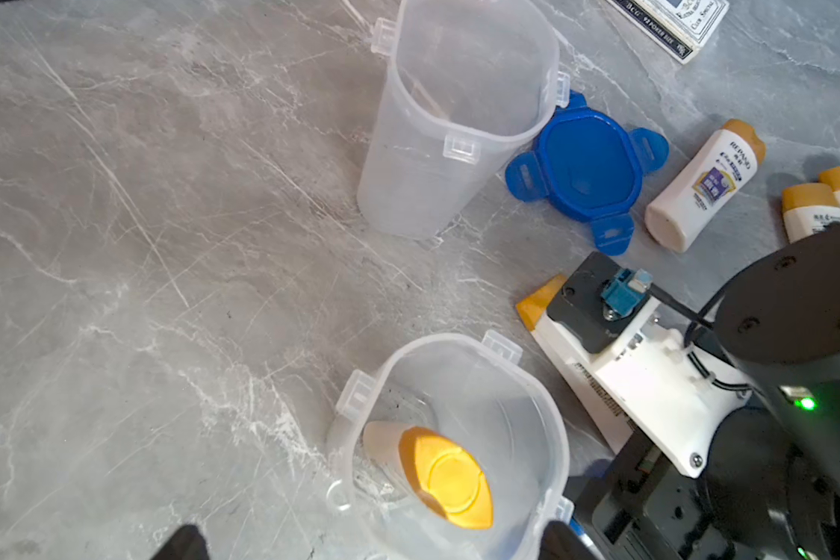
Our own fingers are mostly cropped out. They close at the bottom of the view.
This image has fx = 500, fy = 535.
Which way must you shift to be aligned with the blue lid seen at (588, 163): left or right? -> Right.
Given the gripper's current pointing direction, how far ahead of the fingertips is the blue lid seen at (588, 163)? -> Approx. 30.3 centimeters.
